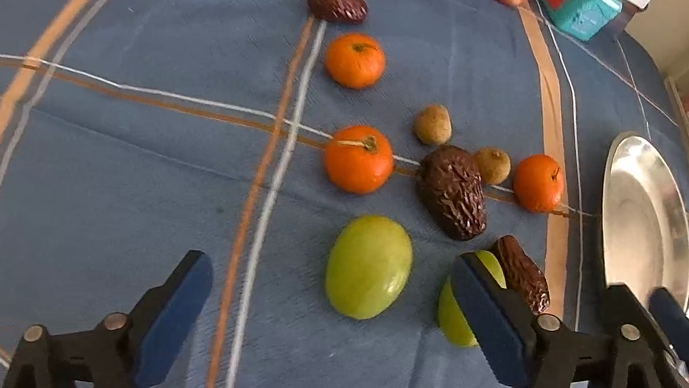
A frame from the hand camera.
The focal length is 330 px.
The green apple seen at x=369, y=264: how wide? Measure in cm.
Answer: about 3.7cm
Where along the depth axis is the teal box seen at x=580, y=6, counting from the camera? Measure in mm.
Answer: about 248mm
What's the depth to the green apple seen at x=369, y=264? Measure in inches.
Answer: about 5.2in
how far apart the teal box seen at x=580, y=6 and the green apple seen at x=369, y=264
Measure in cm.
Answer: about 36.0cm
